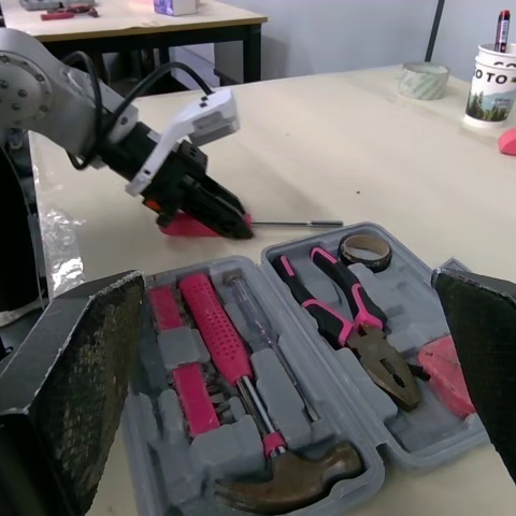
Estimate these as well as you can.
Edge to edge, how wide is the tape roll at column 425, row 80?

0.08 metres

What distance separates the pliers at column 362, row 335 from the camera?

0.29 metres

